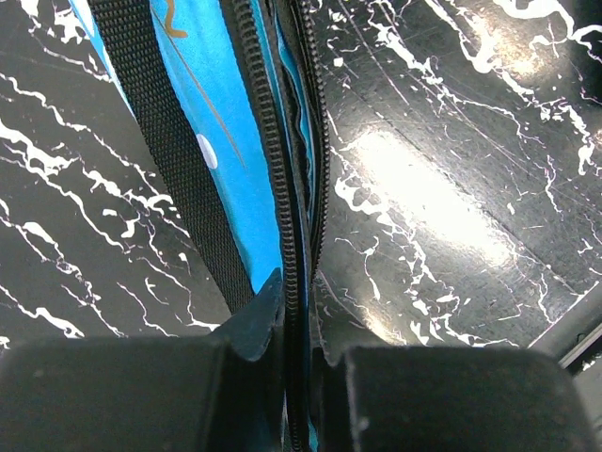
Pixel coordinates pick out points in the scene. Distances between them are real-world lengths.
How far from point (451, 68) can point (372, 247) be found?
0.457ft

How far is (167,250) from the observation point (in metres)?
0.293

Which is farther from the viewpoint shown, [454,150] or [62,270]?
[62,270]

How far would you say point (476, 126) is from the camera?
263mm

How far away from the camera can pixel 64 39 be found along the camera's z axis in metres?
0.269

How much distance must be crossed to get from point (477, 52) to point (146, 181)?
26.0 cm

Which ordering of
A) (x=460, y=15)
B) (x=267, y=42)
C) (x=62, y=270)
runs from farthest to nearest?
1. (x=62, y=270)
2. (x=460, y=15)
3. (x=267, y=42)

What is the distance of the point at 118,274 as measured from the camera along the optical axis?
0.981ft

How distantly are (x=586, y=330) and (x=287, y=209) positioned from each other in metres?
0.308

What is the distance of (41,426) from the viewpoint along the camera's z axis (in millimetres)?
31

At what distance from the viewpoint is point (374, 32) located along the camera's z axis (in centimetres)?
25.6

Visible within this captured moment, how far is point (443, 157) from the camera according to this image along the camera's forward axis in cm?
26.8

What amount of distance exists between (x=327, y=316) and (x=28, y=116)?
309 millimetres

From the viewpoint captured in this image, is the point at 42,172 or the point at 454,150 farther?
the point at 42,172

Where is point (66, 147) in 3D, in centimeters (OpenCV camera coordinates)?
(-18.4, -6.4, 28.4)

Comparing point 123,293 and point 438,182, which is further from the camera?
point 123,293

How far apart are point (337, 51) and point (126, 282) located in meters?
0.243

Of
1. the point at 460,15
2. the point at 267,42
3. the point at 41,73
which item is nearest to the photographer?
the point at 267,42

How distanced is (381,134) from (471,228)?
98mm

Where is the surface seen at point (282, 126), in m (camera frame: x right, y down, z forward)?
(-0.005, -0.027, 0.098)

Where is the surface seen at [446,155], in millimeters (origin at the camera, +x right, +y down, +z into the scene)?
(105, -54, 267)

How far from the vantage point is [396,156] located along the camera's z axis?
27.0 centimetres

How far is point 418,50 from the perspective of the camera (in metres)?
0.256
